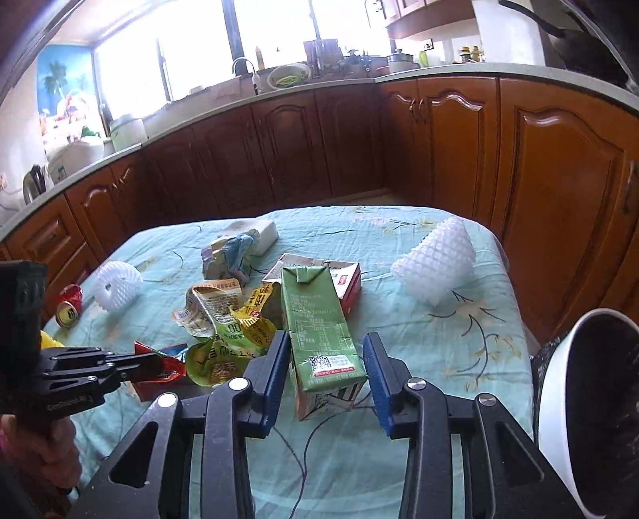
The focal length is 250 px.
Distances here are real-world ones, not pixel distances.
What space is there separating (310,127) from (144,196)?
1029 mm

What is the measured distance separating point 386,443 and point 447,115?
96.1 cm

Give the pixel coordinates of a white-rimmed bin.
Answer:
[559,399]

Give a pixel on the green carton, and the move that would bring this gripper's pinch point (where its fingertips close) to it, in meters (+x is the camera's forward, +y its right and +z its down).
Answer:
(320,331), offset (-0.006, -0.004, -0.007)

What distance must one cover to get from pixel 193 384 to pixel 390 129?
139.8 centimetres

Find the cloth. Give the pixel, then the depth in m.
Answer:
[419,347], 0.180 m

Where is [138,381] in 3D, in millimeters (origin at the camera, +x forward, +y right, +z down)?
(138, -147, 85)

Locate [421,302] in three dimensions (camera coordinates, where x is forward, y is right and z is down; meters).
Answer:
(0.215, 0.089, 0.027)

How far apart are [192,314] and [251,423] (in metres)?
0.187

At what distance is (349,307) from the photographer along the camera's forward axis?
0.713 feet

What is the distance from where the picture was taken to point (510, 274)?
2.071 ft

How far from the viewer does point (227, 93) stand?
4.396ft

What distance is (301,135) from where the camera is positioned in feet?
4.026

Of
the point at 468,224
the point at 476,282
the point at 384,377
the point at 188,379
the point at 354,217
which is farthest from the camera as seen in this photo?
the point at 354,217

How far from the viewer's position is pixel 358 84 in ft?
3.510

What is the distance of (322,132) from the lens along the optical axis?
4.044ft

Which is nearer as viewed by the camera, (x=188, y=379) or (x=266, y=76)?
(x=188, y=379)

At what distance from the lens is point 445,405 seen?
0.064 metres

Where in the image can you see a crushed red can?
[70,308]

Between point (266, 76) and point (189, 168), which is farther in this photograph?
point (266, 76)

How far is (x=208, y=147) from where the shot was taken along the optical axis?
115.5 cm
